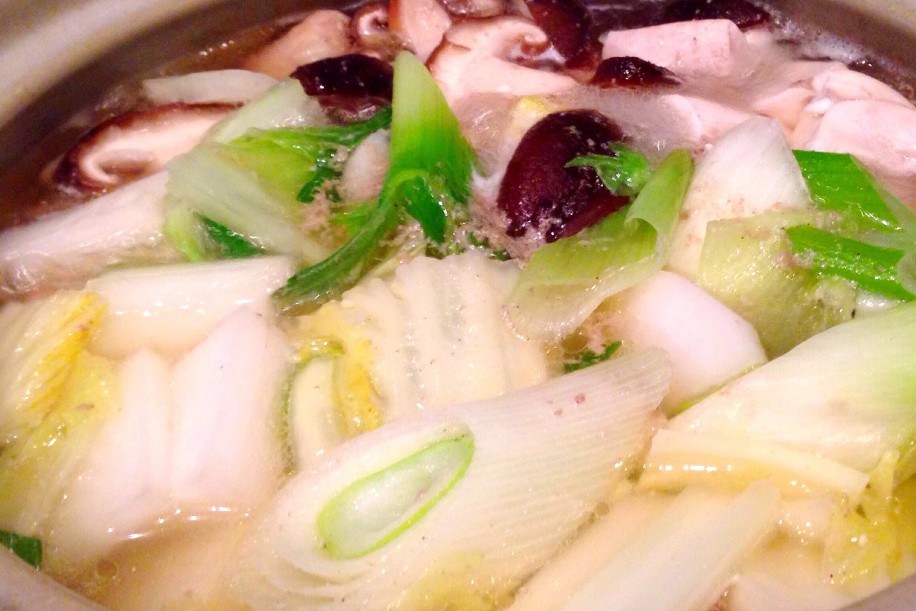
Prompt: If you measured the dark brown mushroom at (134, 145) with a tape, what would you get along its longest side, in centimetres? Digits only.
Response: 4.6

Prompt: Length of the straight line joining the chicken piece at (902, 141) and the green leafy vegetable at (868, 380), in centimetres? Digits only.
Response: 8.2

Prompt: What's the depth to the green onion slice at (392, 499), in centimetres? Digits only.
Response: 24.0

